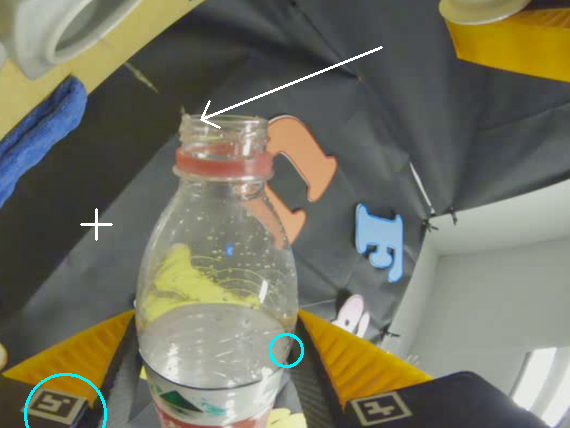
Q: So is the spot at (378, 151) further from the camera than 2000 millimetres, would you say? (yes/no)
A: No.
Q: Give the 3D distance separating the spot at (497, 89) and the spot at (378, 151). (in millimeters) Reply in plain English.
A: 564 millimetres
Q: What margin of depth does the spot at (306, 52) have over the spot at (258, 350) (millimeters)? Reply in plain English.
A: It's 967 millimetres farther away.
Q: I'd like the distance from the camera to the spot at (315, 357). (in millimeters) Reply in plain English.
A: It's about 113 millimetres away.
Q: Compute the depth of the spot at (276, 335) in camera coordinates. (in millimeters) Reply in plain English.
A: Maybe 121 millimetres.
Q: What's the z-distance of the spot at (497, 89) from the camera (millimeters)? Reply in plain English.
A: About 1035 millimetres.
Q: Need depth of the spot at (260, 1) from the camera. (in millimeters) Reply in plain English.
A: The camera is 963 millimetres from the spot at (260, 1).
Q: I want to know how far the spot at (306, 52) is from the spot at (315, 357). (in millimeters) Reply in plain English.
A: Roughly 1187 millimetres in a straight line.
